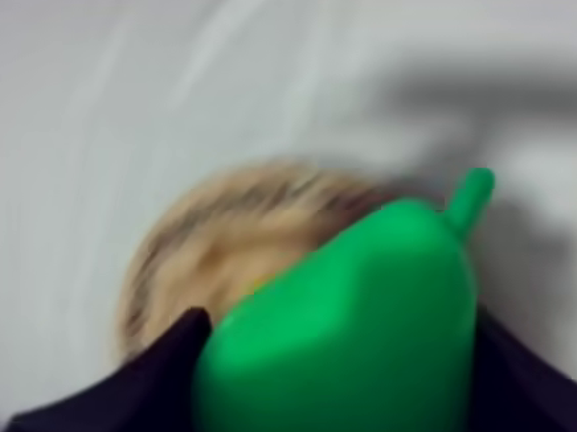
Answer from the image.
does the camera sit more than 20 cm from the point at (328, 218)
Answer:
Yes
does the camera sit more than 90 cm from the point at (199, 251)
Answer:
No
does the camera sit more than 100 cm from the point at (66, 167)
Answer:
No
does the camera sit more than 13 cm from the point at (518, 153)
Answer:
Yes
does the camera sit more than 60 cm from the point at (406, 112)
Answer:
No
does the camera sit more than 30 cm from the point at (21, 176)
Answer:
Yes
